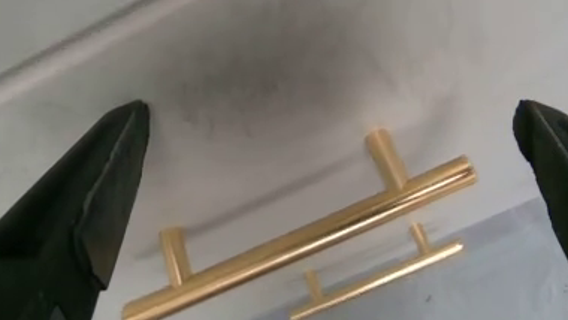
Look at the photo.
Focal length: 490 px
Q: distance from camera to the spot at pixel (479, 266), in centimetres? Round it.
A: It's 57 centimetres away.
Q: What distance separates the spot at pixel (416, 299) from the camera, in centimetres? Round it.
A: 59 centimetres or so.
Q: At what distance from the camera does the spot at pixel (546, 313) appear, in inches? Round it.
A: Looks like 21 inches.
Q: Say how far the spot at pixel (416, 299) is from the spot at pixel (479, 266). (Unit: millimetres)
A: Roughly 83 millimetres.
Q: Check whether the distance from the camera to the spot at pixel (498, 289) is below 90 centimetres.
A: Yes.
